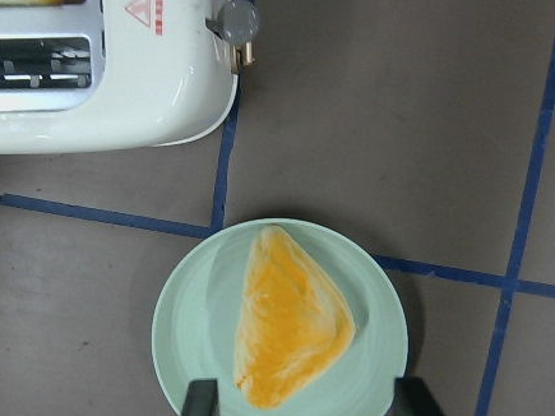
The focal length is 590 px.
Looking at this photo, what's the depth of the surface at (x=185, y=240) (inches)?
18.8 inches

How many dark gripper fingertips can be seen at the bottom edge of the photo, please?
Two fingertips.

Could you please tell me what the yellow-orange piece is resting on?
The yellow-orange piece is resting on a pale green round plate.

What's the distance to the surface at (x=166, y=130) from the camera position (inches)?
12.4 inches

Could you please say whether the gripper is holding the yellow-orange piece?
No, it isn't holding it.

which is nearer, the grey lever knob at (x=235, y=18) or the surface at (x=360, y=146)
the grey lever knob at (x=235, y=18)

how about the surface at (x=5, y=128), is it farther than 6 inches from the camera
yes

